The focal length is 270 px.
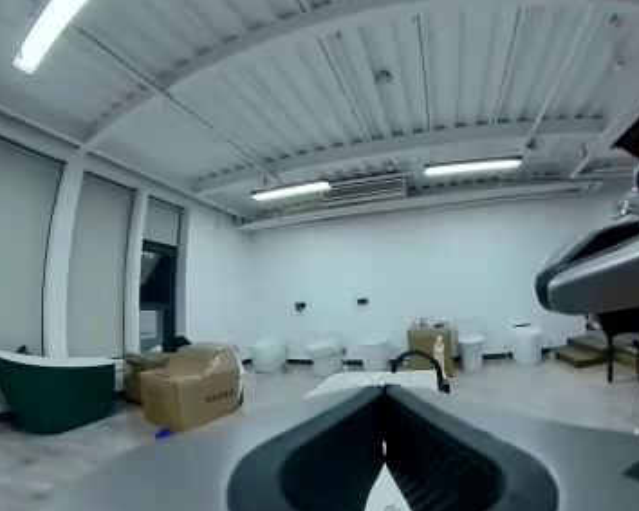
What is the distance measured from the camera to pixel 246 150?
128.03 inches

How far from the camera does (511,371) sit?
272.6 centimetres

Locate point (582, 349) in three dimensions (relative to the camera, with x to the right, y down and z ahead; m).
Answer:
(3.416, 1.300, 2.475)

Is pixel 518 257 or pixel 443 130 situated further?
pixel 518 257

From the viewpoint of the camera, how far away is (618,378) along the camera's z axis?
1633mm

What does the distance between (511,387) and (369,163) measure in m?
3.29

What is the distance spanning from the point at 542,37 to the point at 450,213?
293.1cm

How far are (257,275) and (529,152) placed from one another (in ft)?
16.13

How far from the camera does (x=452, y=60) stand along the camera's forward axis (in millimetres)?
1755

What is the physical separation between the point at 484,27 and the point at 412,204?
272.6 cm

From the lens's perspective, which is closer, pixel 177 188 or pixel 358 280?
pixel 177 188

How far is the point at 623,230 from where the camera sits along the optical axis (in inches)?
4.37

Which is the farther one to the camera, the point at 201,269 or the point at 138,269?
the point at 201,269

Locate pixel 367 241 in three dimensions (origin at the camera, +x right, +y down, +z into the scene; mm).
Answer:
(791, -244, 4494)

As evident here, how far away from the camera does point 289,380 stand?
372.8 centimetres

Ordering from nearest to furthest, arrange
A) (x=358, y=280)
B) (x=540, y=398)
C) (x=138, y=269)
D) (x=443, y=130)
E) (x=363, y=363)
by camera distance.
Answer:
(x=540, y=398) → (x=443, y=130) → (x=138, y=269) → (x=363, y=363) → (x=358, y=280)

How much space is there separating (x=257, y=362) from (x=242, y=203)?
8.826 ft

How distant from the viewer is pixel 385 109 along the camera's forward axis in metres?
2.47

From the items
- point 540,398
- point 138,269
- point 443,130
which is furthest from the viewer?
point 138,269

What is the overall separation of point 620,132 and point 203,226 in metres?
5.90

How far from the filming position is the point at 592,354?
220.9 cm

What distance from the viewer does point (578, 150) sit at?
2516 mm

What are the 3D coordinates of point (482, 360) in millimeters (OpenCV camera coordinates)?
(2359, 1588, 3406)
